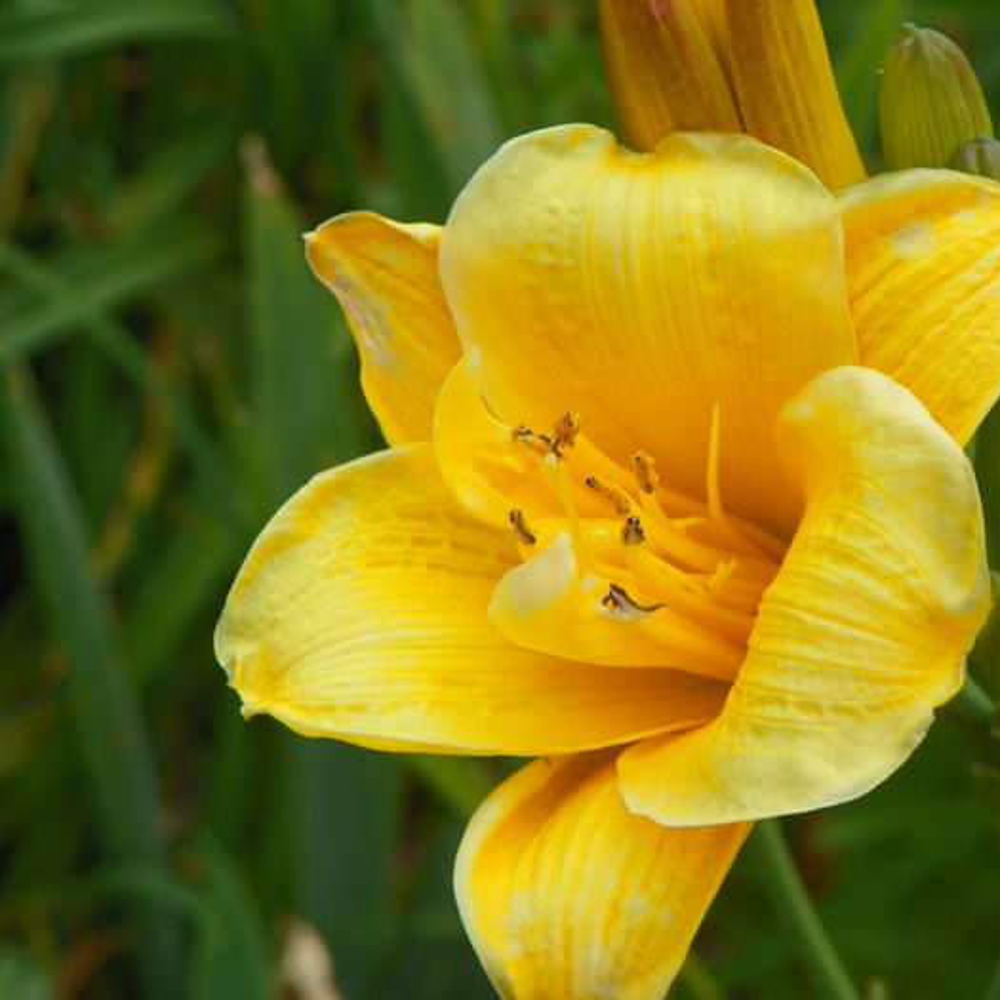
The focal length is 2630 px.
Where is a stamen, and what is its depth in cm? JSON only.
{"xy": [690, 597], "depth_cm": 35.5}
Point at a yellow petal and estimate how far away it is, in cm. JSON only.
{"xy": [418, 629], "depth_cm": 36.1}
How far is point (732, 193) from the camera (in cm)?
35.2
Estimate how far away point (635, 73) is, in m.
0.356
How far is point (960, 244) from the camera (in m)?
0.347
